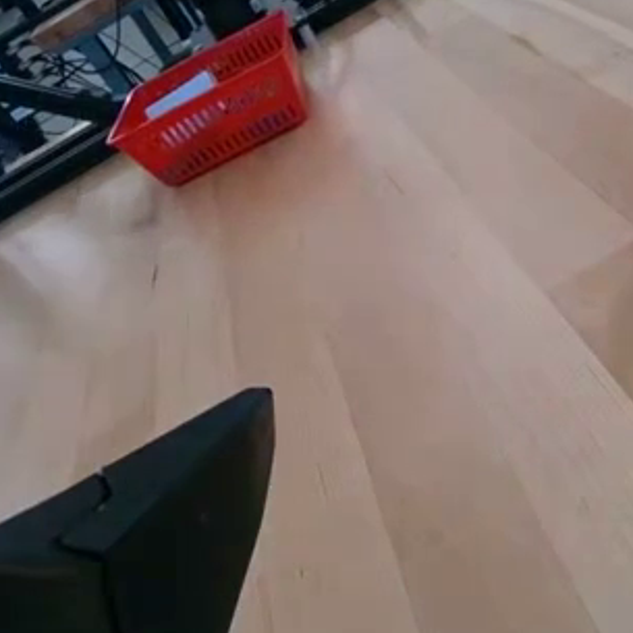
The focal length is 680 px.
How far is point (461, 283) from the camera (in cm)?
30.5
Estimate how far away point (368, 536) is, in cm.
23.2
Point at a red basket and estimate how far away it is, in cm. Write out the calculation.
Position in the image: (181, 142)
Edges: (128, 153), (297, 63)
Size in the image = √((297 − 128)² + (153 − 63)²) = 191 px
Real size ≈ 14.4 cm
Depth = focal length × real size ÷ size in the image = 680 × 14.4 ÷ 191 = 51.3 cm
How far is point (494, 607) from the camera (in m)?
0.196
